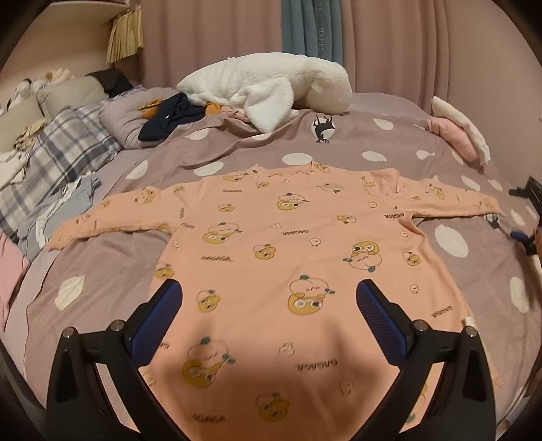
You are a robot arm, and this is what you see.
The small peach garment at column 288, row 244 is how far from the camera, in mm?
229 millimeters
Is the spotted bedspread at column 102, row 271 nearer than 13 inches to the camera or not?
yep
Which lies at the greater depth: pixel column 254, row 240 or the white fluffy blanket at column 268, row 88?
the white fluffy blanket at column 268, row 88
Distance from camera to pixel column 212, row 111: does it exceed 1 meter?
nope
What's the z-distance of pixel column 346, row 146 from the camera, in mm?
481 millimeters
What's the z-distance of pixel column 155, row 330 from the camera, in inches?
2.8 inches
